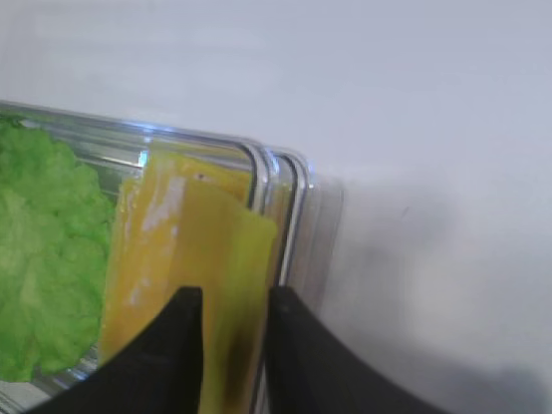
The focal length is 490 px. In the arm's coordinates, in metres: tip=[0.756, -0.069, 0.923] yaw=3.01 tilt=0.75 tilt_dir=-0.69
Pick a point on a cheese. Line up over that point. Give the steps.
Cheese: at (213, 269)
Going straight down, the gripper lands at: (255, 350)
Gap right in the image ≈ -0.014 m
Gap up in the image ≈ 0.020 m
Image right, in the arm's axes = (cos(yaw), sin(yaw)) = (cos(3.01), sin(3.01)) = (-0.991, 0.131)
Image up, in the arm's axes = (-sin(yaw), cos(yaw)) = (-0.131, -0.991)
Move = gap right * image right + gap up * image up = -0.014 * (-0.991, 0.131) + 0.020 * (-0.131, -0.991) = (0.011, -0.022) m
Target = tip + move = (0.756, -0.069) + (0.011, -0.022) = (0.767, -0.091) m
Distance to move = sqrt(0.011^2 + (-0.022)^2) = 0.025 m
Lined up already (within 0.02 m)? 0.025 >= 0.02, so no
